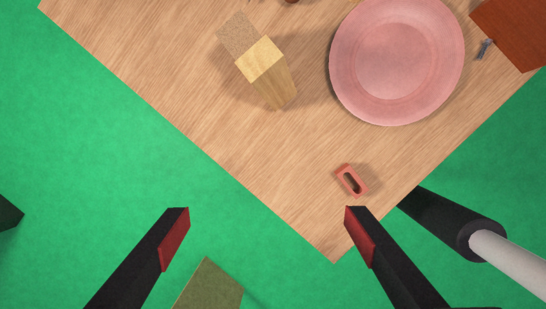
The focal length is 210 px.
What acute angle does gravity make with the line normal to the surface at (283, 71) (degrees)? Approx. 74 deg.
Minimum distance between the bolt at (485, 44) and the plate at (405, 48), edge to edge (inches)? Approx. 1.1 inches.
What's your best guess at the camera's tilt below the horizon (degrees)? Approx. 81 deg.
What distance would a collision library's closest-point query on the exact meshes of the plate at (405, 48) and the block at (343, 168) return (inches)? Approx. 3.3 inches.
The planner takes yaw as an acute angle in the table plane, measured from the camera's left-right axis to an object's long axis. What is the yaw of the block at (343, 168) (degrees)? Approx. 51 deg.
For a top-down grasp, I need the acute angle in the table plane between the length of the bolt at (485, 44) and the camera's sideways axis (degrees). Approx. 68 deg.
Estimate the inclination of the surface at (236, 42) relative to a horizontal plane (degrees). Approx. 0 deg.
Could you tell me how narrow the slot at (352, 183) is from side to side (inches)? Approx. 0.6 inches.
